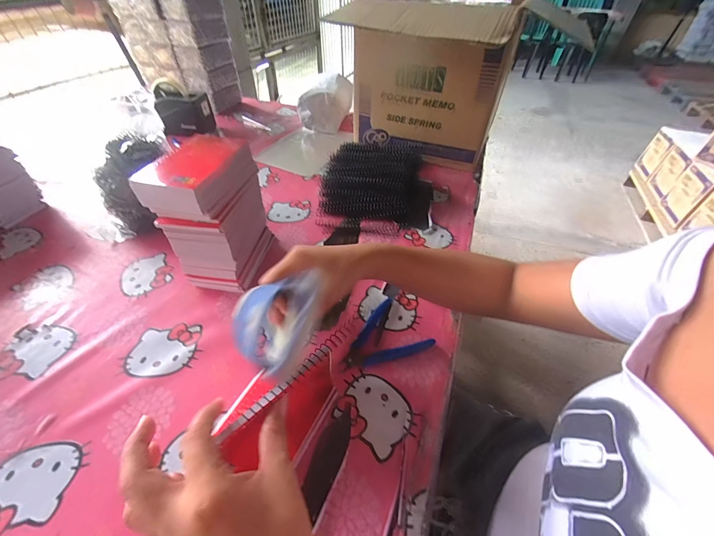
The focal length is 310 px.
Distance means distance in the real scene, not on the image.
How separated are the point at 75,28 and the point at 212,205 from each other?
5.890ft

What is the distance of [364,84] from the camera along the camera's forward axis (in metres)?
0.672

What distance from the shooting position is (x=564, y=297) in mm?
299

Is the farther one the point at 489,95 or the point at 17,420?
the point at 489,95

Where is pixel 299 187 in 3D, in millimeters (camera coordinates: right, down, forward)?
(-123, -172, 658)

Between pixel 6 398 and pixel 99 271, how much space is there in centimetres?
19.3

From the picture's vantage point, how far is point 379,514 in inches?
10.68

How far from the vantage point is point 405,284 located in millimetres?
356

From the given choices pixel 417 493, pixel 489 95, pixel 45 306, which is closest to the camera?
pixel 417 493

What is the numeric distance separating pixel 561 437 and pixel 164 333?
17.30 inches

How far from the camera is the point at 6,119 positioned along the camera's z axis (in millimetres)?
1189

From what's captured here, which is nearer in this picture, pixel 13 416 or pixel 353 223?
pixel 13 416

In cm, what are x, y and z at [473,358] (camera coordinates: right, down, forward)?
(49.4, 38.3, 129.9)

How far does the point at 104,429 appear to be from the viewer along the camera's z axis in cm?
31.8

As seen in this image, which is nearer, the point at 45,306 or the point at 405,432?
the point at 405,432

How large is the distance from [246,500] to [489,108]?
0.710 metres

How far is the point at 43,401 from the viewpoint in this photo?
13.26 inches

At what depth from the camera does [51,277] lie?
46.3 centimetres

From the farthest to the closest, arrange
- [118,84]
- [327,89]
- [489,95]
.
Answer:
[118,84]
[327,89]
[489,95]

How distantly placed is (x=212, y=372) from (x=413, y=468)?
248 millimetres

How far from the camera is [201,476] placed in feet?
0.573

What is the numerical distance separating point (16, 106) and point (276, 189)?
1399mm

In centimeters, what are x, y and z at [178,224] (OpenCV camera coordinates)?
(-21.7, -5.3, 37.2)
